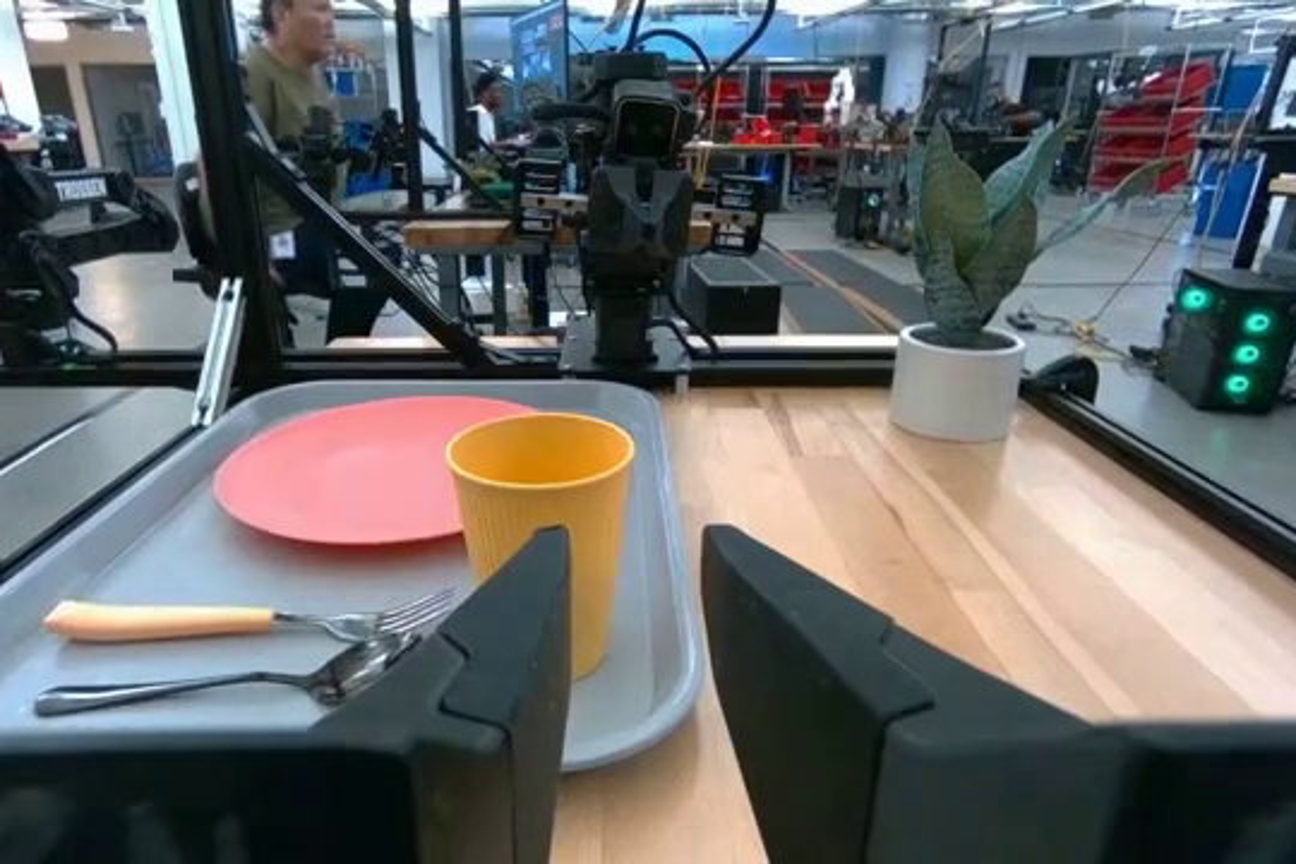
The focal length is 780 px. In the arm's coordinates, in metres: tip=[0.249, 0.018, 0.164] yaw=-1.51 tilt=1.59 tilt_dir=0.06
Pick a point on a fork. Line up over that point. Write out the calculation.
Fork: pixel (87, 622)
Where the gripper would land: below the picture
Gap right in the picture ≈ -0.254 m
Gap up in the picture ≈ 0.229 m
Picture right, in the arm's axes = (cos(yaw), sin(yaw)) = (cos(-1.51), sin(-1.51)) = (0.061, -0.998)
Picture up, in the arm's axes = (-sin(yaw), cos(yaw)) = (0.998, 0.061)
Move = gap right × picture right + gap up × picture up = -0.254 × (0.061, -0.998) + 0.229 × (0.998, 0.061) = (0.213, 0.267) m
New position = tip + move = (0.249, 0.018) + (0.213, 0.267) = (0.462, 0.285) m
Length of the move = √(0.213² + 0.267²) = 0.342 m
Already lined up (within 0.02 m)? 0.342 ≥ 0.02, so no
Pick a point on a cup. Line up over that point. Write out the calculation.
Cup: pixel (541, 464)
Where the gripper would land: below the picture
Gap right in the picture ≈ -0.030 m
Gap up in the picture ≈ 0.248 m
Picture right, in the arm's axes = (cos(yaw), sin(yaw)) = (cos(-1.51), sin(-1.51)) = (0.061, -0.998)
Picture up, in the arm's axes = (-sin(yaw), cos(yaw)) = (0.998, 0.061)
Move = gap right × picture right + gap up × picture up = -0.030 × (0.061, -0.998) + 0.248 × (0.998, 0.061) = (0.246, 0.045) m
New position = tip + move = (0.249, 0.018) + (0.246, 0.045) = (0.495, 0.063) m
Length of the move = √(0.246² + 0.045²) = 0.250 m
Already lined up (within 0.02 m)? 0.250 ≥ 0.02, so no
